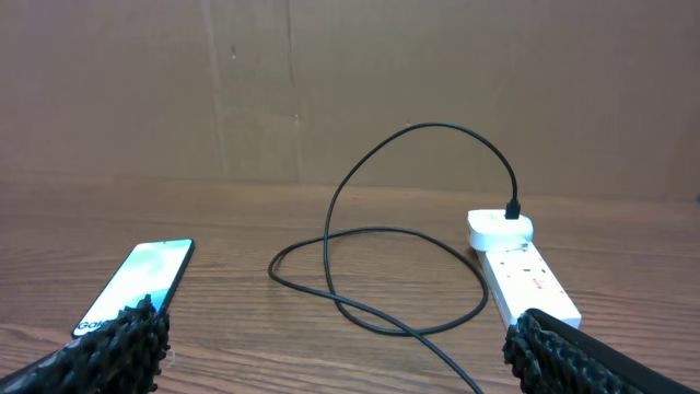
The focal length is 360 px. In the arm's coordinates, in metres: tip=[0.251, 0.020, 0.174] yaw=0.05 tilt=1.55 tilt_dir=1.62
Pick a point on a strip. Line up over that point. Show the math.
Strip: at (526, 280)
Where the gripper would land: below the picture
Offset right in the picture ≈ 0.180 m
Offset up in the picture ≈ 0.216 m
Picture right, in the arm's axes = (cos(yaw), sin(yaw)) = (cos(0.05), sin(0.05)) = (0.999, 0.050)
Picture up, in the arm's axes = (-sin(yaw), cos(yaw)) = (-0.050, 0.999)
Move = offset right × picture right + offset up × picture up = 0.180 × (0.999, 0.050) + 0.216 × (-0.050, 0.999) = (0.169, 0.225) m
Goal = tip + move = (0.251, 0.020) + (0.169, 0.225) = (0.420, 0.245) m
Length of the move = √(0.169² + 0.225²) = 0.281 m
Already lined up (within 0.02 m)? 0.281 ≥ 0.02, so no
